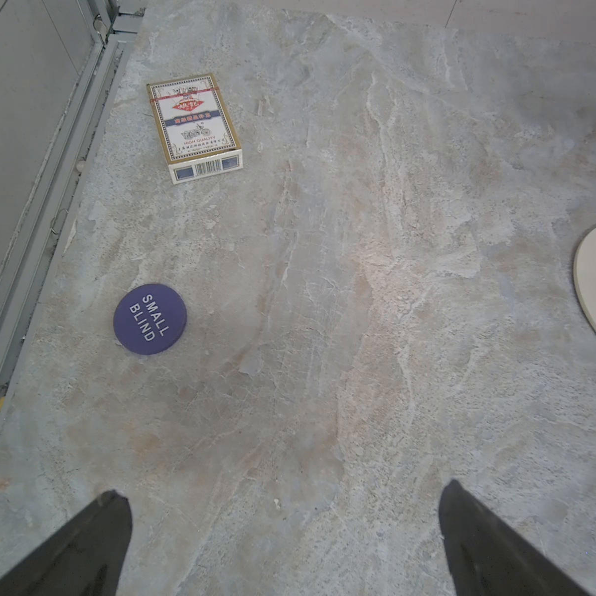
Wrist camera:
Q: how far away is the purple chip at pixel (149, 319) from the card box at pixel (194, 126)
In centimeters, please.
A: 15.3
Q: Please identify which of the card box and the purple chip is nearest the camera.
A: purple chip
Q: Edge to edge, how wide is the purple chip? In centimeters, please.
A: 4.8
